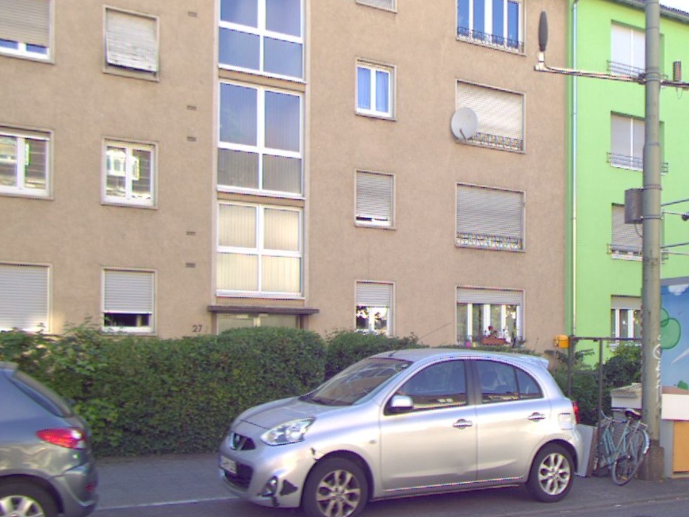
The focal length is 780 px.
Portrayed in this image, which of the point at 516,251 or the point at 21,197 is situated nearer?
the point at 21,197

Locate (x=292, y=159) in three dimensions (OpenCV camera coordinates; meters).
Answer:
(-1.26, -2.37, 20.40)

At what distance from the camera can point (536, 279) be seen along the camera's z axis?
22.5 m

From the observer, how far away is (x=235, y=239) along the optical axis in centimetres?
2206

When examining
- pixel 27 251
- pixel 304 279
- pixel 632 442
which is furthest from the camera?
pixel 304 279

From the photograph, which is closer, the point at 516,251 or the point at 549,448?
the point at 549,448

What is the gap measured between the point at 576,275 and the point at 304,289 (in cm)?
858

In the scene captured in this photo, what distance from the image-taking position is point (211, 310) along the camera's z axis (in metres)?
18.5

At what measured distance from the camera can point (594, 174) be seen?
23412mm

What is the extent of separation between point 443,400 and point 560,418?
145cm

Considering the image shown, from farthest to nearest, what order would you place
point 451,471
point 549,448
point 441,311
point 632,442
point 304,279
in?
point 441,311 > point 304,279 > point 632,442 > point 549,448 > point 451,471

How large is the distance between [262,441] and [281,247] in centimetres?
1281

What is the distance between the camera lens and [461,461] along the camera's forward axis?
727 cm

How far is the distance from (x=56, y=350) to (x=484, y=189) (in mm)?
14619

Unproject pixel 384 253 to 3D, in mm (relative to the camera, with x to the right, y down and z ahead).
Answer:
(1091, -117, 20423)

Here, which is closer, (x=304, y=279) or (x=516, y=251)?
(x=304, y=279)

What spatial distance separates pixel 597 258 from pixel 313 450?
1827cm

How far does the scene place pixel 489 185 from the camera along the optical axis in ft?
72.6

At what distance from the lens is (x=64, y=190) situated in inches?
685

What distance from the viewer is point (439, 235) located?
21161mm

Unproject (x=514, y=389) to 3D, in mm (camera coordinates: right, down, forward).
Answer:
(1738, 1281, 7784)

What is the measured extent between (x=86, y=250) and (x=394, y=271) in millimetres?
7460

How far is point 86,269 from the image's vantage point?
17.4 m
